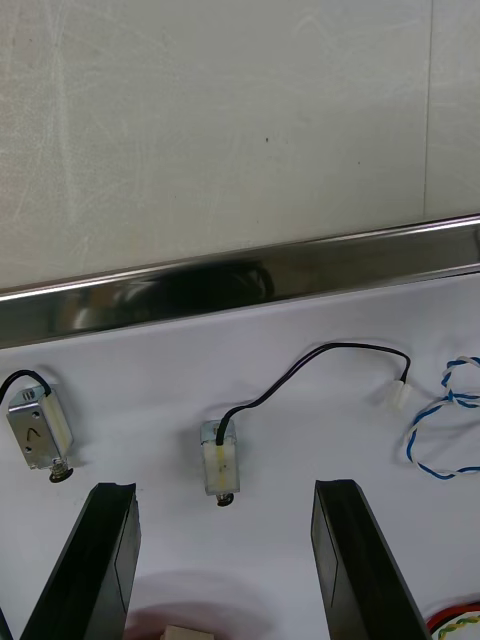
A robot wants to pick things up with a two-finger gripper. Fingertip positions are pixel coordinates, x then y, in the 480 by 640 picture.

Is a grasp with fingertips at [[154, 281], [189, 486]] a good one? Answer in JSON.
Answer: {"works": false, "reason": "slips"}

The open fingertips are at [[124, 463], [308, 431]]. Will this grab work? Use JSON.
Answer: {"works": true}

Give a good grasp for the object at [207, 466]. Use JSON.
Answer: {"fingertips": [[166, 452], [271, 440]]}

